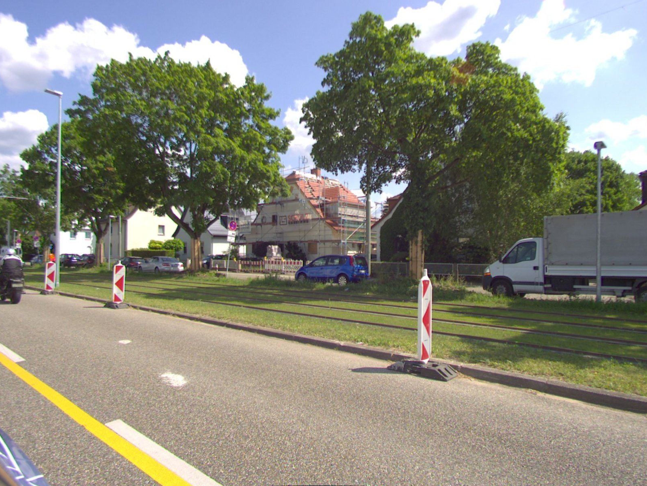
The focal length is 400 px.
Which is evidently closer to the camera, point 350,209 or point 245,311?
point 245,311

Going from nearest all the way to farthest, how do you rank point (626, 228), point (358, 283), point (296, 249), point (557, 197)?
point (626, 228)
point (358, 283)
point (557, 197)
point (296, 249)

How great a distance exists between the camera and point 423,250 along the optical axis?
54.0 feet

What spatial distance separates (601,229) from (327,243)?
26.0 metres

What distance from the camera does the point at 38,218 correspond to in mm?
50565

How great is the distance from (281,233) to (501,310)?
32031mm

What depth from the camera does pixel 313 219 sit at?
127ft

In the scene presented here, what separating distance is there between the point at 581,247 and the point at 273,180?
2133cm

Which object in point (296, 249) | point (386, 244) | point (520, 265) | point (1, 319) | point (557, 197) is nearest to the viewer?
point (1, 319)

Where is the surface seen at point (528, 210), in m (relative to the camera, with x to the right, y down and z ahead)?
(10.59, -1.63, 20.92)

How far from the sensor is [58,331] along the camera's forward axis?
24.7ft

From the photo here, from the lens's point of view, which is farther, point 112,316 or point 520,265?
point 520,265

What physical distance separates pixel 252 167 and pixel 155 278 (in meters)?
9.64

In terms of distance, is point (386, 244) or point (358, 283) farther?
point (386, 244)

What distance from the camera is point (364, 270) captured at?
63.0ft

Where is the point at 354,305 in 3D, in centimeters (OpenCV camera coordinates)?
(92, 185, 1218)

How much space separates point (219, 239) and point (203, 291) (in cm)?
3429

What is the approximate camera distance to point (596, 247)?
12.4 meters

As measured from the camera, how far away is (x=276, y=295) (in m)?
15.9

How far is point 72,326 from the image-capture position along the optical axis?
8.18 metres

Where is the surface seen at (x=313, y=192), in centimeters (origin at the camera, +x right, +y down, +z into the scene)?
(-105, -499, 4152)

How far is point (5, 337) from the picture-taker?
22.8 ft

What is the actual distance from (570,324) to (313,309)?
20.5 feet
